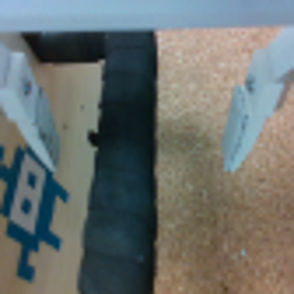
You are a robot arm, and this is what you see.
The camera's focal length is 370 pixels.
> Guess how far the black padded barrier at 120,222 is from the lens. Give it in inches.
5.6 inches
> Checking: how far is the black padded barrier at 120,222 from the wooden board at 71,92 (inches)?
6.3 inches
